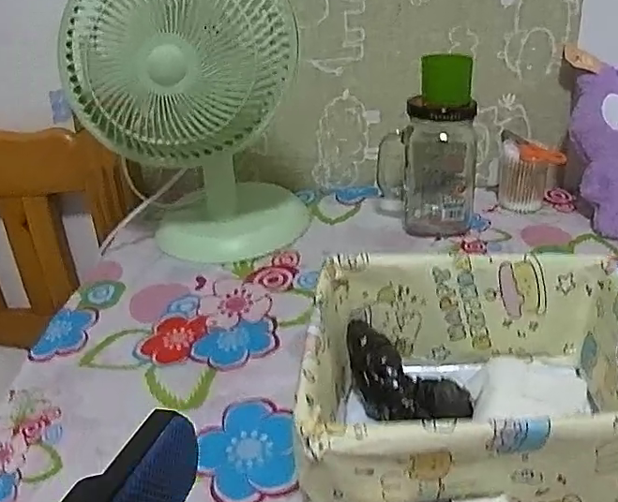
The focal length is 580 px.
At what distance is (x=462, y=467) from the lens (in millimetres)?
247

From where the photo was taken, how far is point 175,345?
472 millimetres

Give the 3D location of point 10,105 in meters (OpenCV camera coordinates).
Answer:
(-0.429, -0.198, 0.719)

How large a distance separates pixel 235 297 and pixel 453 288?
228 mm

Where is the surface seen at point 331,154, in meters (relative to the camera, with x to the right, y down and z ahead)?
(0.027, -0.122, 0.723)

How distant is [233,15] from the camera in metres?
0.44

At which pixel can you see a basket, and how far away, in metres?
(474, 445), 0.238 metres

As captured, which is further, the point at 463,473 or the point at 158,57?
the point at 158,57

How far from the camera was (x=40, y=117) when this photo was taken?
2.376 feet

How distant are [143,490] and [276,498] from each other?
0.846ft

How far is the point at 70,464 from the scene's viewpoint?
1.175 ft

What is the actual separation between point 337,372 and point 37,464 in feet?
0.75

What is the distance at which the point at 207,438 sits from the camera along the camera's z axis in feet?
1.23

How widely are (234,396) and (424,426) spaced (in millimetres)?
202

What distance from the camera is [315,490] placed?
0.26 metres

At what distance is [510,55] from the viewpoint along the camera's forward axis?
25.21 inches

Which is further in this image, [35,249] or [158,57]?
[35,249]

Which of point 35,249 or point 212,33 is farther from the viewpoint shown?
point 35,249
